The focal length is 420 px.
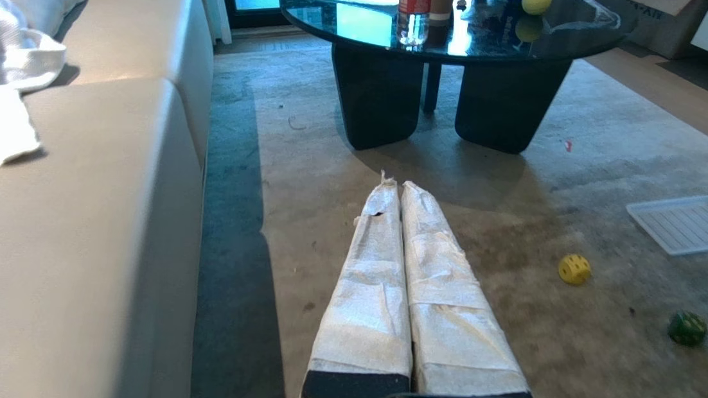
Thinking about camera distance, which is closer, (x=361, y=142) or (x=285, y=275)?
(x=285, y=275)

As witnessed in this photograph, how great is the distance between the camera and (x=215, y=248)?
40.15 inches

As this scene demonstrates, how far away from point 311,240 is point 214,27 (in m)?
1.44

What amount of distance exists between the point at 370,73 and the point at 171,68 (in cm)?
53.4

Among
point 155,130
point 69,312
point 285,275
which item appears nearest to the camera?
point 69,312

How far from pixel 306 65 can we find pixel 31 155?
1451 mm

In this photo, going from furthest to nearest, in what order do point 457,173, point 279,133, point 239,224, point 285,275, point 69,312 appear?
point 279,133 > point 457,173 > point 239,224 > point 285,275 > point 69,312

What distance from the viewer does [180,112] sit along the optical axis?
30.47 inches

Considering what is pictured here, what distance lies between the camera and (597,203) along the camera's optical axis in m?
1.15

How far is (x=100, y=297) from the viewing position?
1.280 ft

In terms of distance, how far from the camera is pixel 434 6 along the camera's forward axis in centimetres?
97.9

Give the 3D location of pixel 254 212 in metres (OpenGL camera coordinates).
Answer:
(-0.268, -0.036, -1.125)

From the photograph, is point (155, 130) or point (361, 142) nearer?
point (155, 130)

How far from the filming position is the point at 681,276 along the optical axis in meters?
0.95

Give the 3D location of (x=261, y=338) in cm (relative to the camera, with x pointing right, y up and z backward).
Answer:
(-18.5, -28.1, -82.9)

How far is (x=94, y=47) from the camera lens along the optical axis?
0.87 metres

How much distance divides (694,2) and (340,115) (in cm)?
160.5

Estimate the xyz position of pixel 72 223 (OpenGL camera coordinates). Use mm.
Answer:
(-307, -27, -454)

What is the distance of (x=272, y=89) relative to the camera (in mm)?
1693

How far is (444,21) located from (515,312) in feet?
2.24

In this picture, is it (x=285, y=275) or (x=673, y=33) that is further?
(x=673, y=33)

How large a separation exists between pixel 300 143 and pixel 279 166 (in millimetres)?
139

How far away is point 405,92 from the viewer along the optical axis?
126.6 cm
